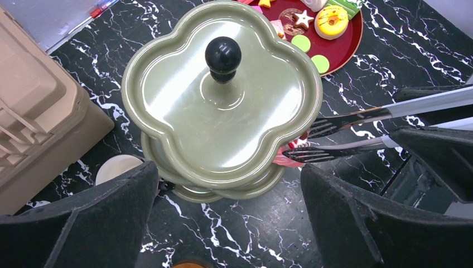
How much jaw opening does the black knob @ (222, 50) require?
About 0.028 m.
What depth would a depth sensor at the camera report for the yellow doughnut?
That's 0.525 m.
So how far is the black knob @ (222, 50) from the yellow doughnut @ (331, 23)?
0.448 m
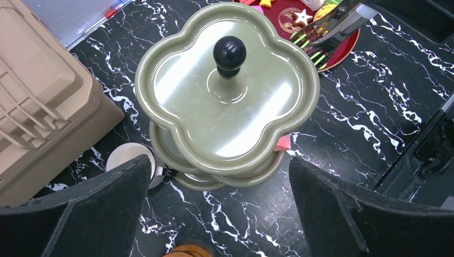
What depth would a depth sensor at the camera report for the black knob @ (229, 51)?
That's 0.195 m.
